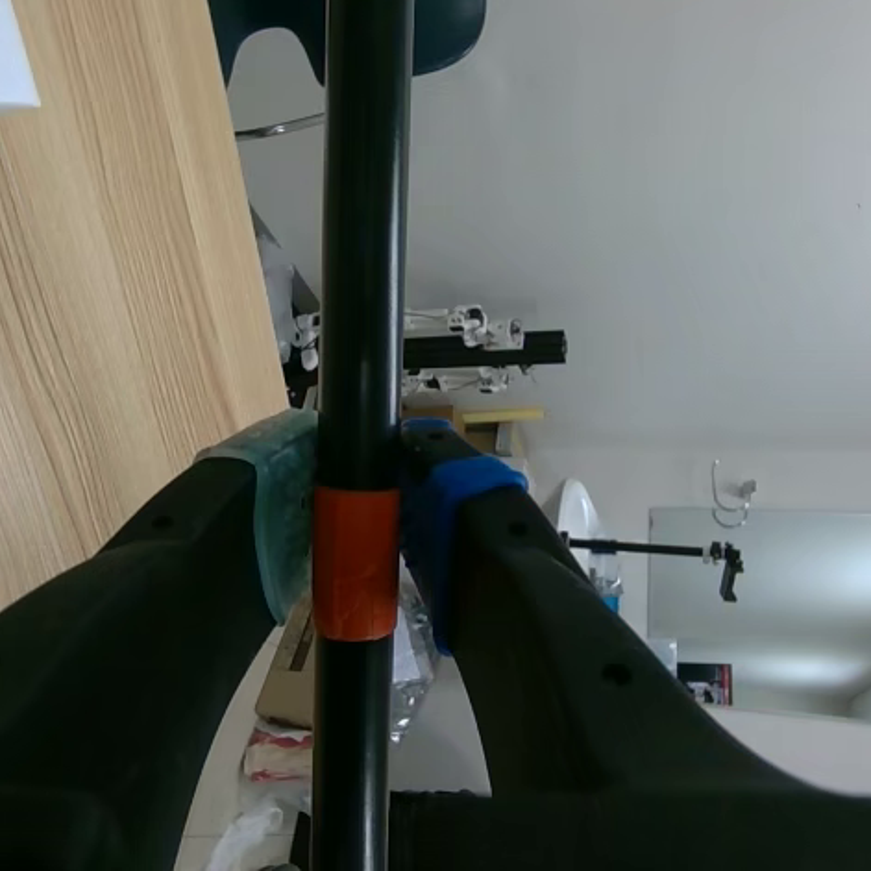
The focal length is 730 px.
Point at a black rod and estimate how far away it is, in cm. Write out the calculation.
Position in the image: (365, 261)
Edges: (319, 426), (398, 428)
Span in the image = sqrt((398 - 319)**2 + (428 - 426)**2) = 79 px
Physical span ~ 1.2 cm
Distance from the camera = focal length * physical span / span in the image = 730 * 1.2 / 79 = 11.1 cm
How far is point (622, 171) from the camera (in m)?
1.355
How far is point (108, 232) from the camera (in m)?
0.406
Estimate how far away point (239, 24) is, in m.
0.935
